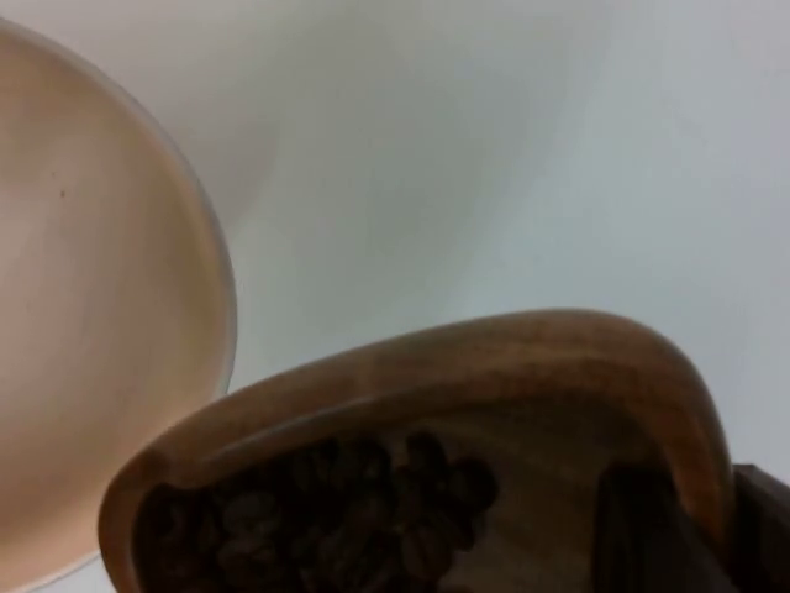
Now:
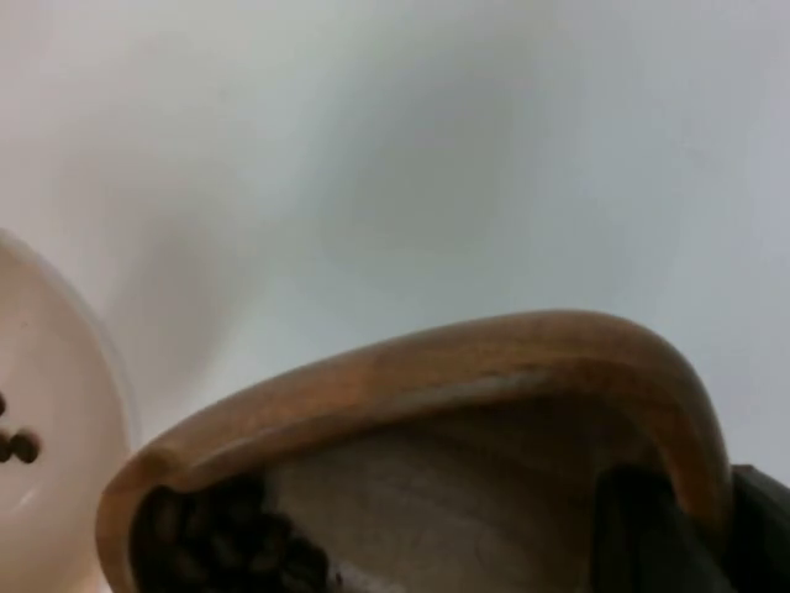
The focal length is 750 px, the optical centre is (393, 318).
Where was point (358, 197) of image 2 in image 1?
[366, 111]
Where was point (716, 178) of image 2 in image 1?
[680, 132]
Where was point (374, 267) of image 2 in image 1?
[378, 182]
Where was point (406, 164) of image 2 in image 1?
[413, 85]
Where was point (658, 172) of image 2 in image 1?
[634, 120]
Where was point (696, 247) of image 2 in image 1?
[661, 193]
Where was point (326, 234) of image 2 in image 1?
[333, 144]
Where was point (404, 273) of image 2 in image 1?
[405, 191]
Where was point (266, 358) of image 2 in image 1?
[267, 264]
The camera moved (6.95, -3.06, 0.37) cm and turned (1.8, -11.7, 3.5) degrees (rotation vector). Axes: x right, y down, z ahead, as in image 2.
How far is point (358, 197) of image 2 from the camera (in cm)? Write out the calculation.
In image 1: (366, 111)
Lens distortion: small
With the camera's turn undone = (366, 111) rotated by (-1.8, 11.7, -3.5) degrees = (508, 131)
Disparity in x = 508 − 358 = 150 px
Pixels from centre = 508 − 393 = 115 px
Depth = (focal length × move right − pixels from centre × move ahead) / disparity = (750 × 6.95 − 115 × 0.37) / 150 = (5212.5 − 42.55) / 150 = 5169.95 / 150 = 34.5 cm
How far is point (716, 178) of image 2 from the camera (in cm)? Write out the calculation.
In image 1: (680, 132)
Lens distortion: small
With the camera's turn undone = (680, 132) rotated by (-1.8, 11.7, -3.5) degrees = (857, 115)
Disparity in x = 857 − 716 = 141 px
Pixels from centre = 857 − 393 = 464 px
Depth = (focal length × move right − pixels from centre × move ahead) / disparity = (750 × 6.95 − 464 × 0.37) / 141 = (5212.5 − 171.68) / 141 = 5040.82 / 141 = 35.8 cm
